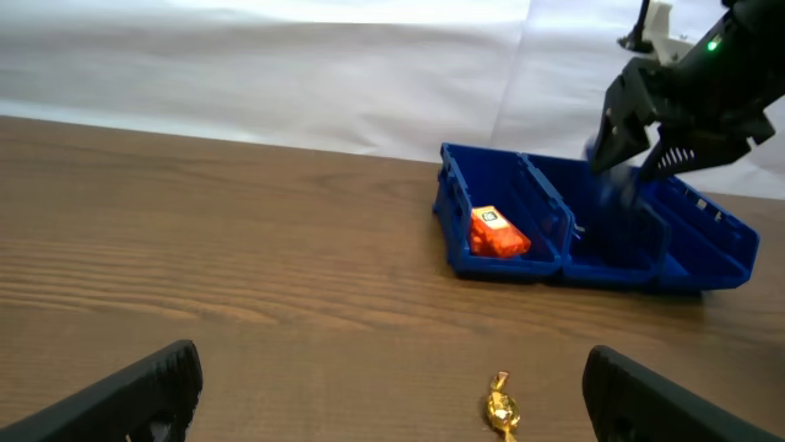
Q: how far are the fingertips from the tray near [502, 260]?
About 300 mm from the tray near [502, 260].
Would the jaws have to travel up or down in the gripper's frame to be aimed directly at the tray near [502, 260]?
You'd move down.
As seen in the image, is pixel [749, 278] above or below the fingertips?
Pixel [749, 278] appears above the fingertips in the image.
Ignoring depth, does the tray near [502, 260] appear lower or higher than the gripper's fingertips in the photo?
The tray near [502, 260] is higher in the photo.
